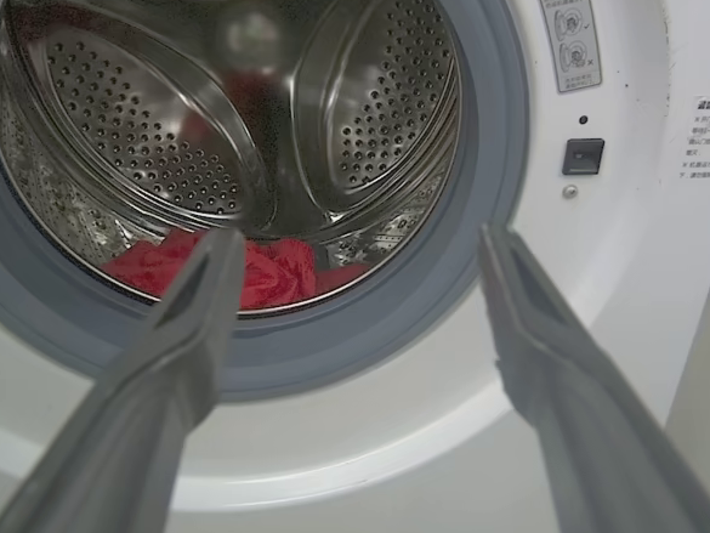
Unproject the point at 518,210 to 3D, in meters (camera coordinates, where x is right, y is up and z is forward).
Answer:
(0.099, 0.034, 0.360)

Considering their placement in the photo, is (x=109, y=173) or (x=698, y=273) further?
(x=109, y=173)

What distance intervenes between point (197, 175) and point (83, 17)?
214mm

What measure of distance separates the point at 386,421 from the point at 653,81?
28.1cm

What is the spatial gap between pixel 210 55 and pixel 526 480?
527mm

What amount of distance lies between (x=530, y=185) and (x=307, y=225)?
1.475ft

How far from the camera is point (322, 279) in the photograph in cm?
51.9

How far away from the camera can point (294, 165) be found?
731mm

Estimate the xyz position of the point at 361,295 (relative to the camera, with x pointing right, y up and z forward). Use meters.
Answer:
(0.004, -0.021, 0.441)

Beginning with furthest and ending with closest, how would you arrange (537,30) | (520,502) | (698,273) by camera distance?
1. (520,502)
2. (698,273)
3. (537,30)

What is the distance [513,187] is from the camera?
13.73 inches

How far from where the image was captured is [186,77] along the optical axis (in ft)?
2.16

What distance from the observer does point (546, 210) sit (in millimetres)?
361

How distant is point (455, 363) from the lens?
1.366ft

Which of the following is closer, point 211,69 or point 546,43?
point 546,43

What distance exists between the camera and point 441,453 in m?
0.43

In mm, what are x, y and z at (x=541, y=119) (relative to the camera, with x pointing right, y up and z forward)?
(106, 83, 330)

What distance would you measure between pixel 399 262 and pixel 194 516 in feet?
0.75

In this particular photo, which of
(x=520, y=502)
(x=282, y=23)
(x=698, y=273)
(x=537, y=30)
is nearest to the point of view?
(x=537, y=30)

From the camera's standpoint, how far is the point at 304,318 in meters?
0.46

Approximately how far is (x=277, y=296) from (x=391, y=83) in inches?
12.54

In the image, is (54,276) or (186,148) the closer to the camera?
(54,276)

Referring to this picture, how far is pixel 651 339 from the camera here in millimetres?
397
